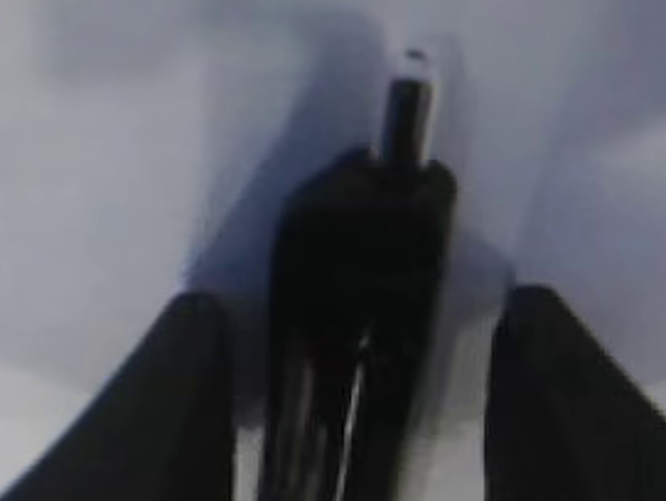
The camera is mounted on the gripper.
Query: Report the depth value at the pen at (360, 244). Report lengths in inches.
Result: Around 4.3 inches.
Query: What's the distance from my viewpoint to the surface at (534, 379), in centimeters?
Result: The surface at (534, 379) sits about 9.8 centimeters away.
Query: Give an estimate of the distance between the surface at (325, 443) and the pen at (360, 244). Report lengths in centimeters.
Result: Roughly 2.2 centimeters in a straight line.
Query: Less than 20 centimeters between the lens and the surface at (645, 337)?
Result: Yep.
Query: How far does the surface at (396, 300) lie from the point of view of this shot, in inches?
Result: The camera is 4.4 inches from the surface at (396, 300).
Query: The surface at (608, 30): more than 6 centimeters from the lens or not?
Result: Yep.
